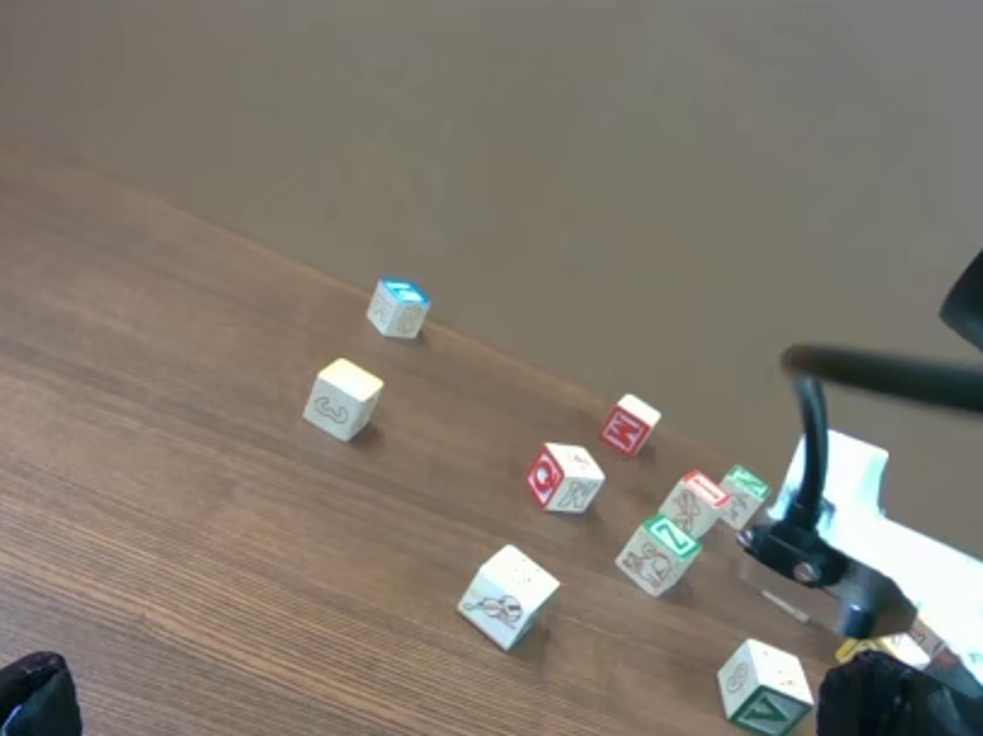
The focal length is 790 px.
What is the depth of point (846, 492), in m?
0.23
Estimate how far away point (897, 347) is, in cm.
59.3
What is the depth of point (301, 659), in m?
0.30
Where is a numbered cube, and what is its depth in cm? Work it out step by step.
Location: (514, 587)
Edges: (480, 630), (534, 562)
Size in the image = √((534 - 480)² + (630 - 562)²) = 87 px
True size ≈ 3.9 cm
Depth = focal length · true size / size in the image = 790 · 3.9 / 87 = 35.4 cm
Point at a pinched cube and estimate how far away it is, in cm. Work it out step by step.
Location: (659, 555)
Edges: (634, 582), (680, 529)
Size in the image = √((680 - 634)² + (582 - 529)²) = 70 px
True size ≈ 3.9 cm
Depth = focal length · true size / size in the image = 790 · 3.9 / 70 = 44.0 cm
